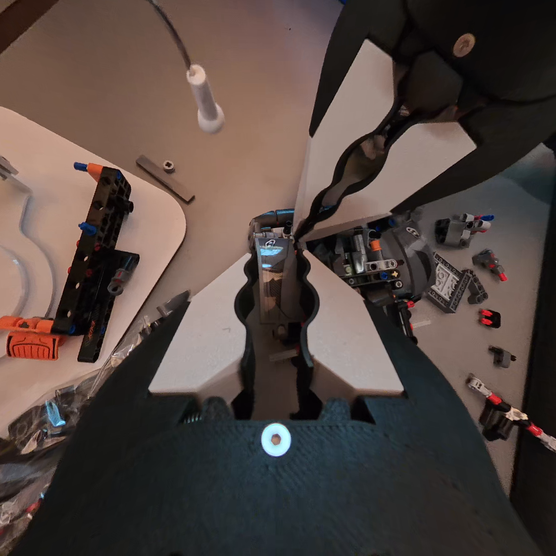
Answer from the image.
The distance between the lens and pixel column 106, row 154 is 17.3 cm.
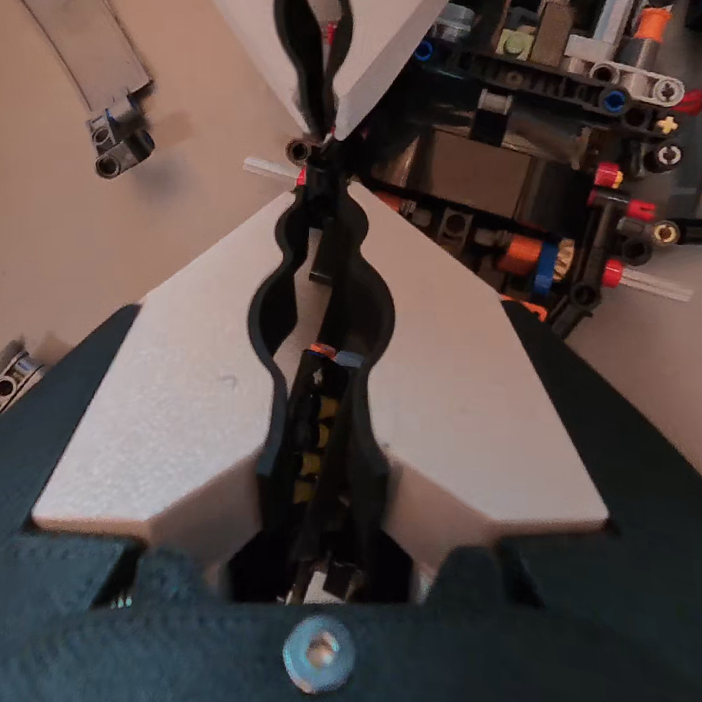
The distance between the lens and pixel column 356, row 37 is 9.8 cm.
